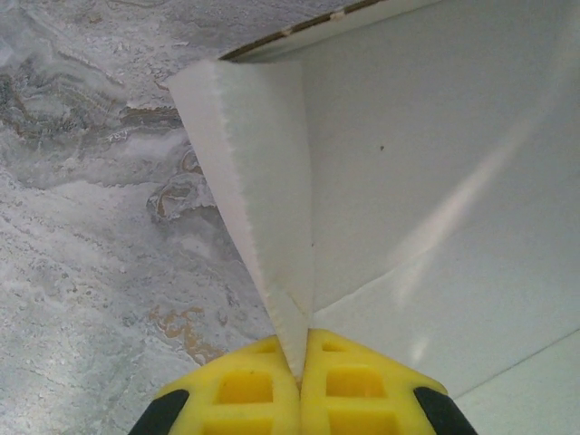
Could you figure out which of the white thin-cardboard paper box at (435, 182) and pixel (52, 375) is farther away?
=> Pixel (52, 375).
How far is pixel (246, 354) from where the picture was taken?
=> 77 millimetres.
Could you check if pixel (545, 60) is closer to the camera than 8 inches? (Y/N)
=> Y.
